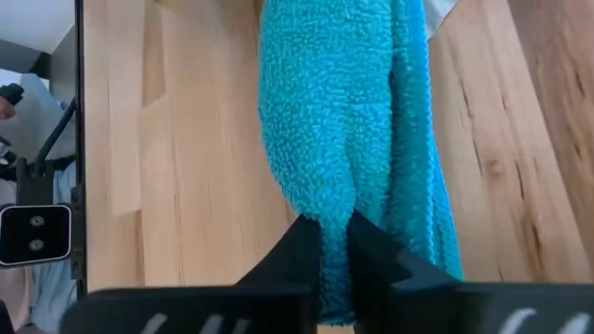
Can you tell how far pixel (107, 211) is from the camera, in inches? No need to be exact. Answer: Roughly 9 in.
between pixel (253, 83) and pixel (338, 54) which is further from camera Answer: Pixel (253, 83).
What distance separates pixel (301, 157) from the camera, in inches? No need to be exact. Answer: Roughly 4 in.
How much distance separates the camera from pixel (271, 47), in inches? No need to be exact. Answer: Roughly 4 in.
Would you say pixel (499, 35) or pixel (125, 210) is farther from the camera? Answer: Pixel (125, 210).
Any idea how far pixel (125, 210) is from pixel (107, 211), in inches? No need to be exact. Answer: Roughly 1 in.
